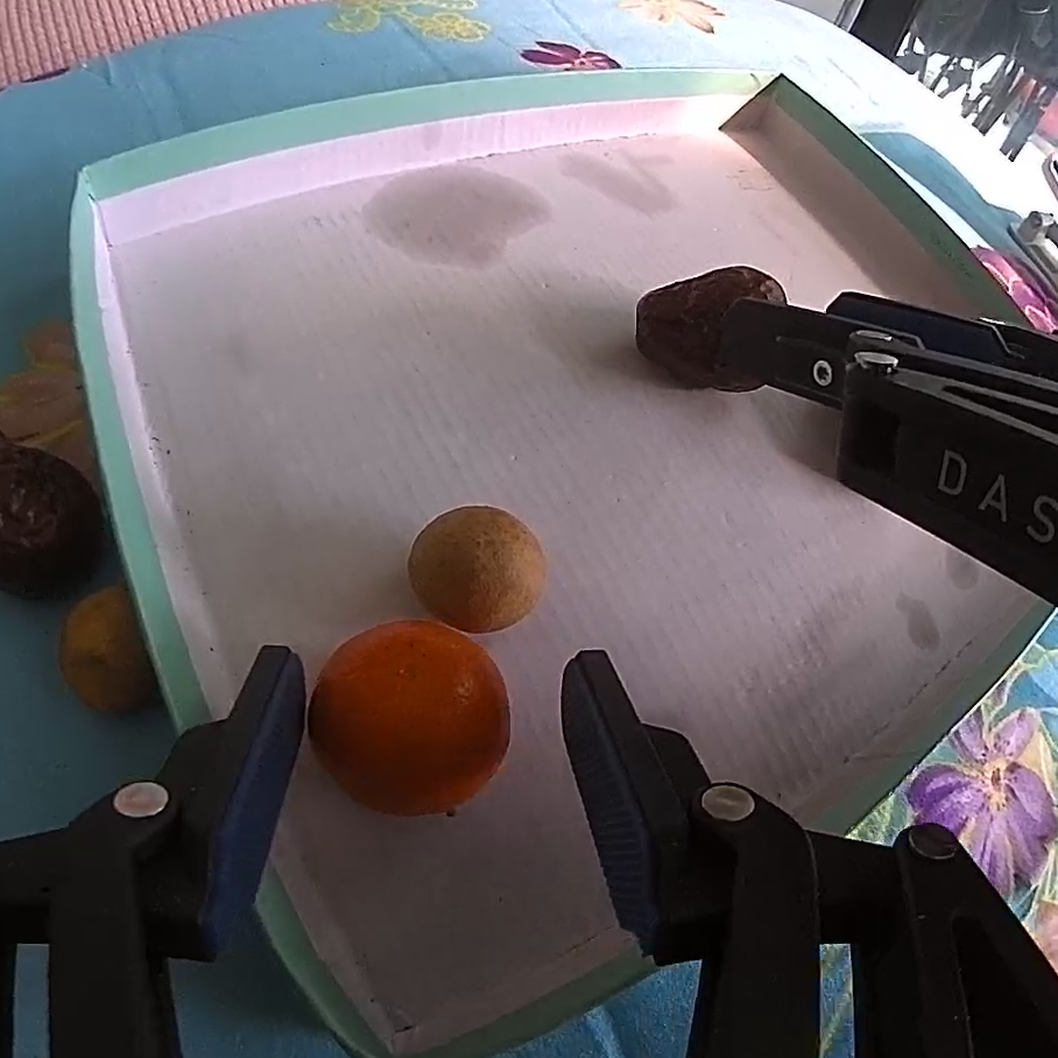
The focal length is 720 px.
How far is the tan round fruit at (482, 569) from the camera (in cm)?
14.1
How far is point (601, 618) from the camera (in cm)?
15.5
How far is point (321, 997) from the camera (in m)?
0.089
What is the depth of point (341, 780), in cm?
12.1
